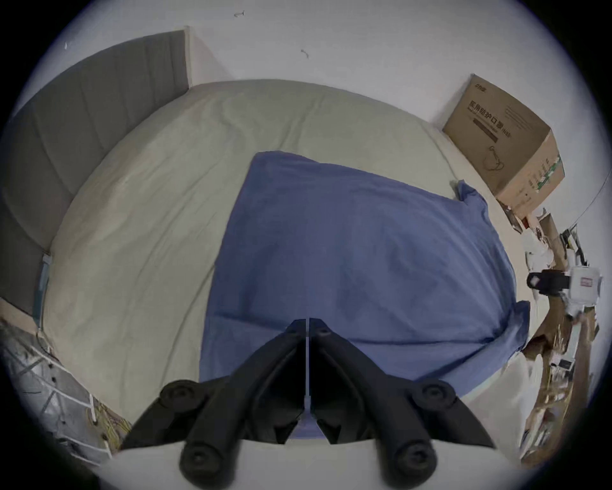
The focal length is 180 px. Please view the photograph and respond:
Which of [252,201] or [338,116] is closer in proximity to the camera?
[252,201]

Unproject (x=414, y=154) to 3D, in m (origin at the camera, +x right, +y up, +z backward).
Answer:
(0.306, 0.260, -0.414)

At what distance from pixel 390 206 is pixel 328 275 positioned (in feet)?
0.547

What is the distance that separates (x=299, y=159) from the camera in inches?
11.33

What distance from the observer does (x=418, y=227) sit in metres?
0.265

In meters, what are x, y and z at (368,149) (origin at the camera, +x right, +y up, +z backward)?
(0.143, 0.220, -0.361)

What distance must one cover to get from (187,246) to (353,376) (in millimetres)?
211

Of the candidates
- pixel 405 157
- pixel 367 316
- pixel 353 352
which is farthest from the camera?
pixel 405 157

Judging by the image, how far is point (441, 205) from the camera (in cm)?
30.8

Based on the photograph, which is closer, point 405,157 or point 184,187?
point 184,187

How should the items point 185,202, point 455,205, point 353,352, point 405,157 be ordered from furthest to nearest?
point 405,157 > point 455,205 > point 185,202 > point 353,352

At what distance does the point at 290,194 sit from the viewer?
24.7 centimetres

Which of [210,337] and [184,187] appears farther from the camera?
[184,187]

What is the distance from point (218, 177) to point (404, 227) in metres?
0.300

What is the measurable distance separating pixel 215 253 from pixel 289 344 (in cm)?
15.1

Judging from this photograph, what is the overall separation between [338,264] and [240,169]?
21.0 centimetres

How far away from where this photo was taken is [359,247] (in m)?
0.224

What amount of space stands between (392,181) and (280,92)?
1.773 feet

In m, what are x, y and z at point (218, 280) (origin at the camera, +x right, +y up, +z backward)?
(-0.093, -0.037, -0.175)

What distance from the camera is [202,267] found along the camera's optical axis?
0.586 ft

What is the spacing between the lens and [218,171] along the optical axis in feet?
0.830

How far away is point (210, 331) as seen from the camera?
14.9cm

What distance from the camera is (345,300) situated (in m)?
0.189
